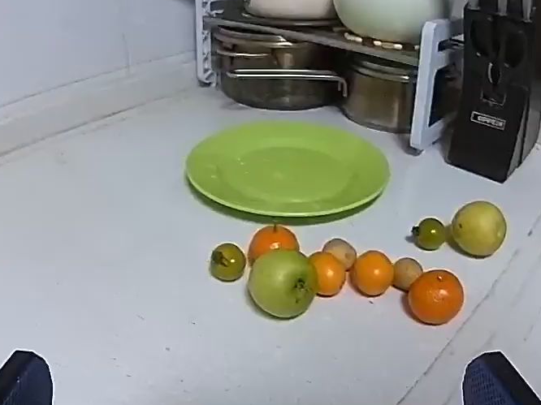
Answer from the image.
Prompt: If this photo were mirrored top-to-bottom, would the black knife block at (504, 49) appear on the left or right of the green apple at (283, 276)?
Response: Right

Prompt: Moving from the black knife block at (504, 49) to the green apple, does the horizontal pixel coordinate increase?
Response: No

